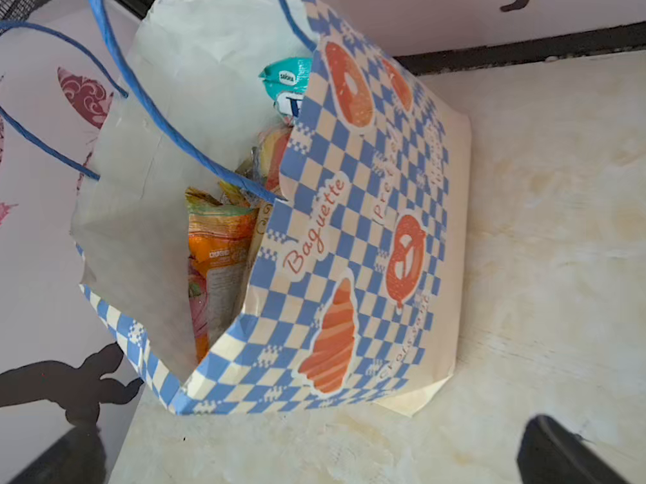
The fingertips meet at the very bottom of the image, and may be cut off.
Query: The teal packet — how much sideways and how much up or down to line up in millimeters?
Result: 24 millimeters to the left, 13 millimeters up
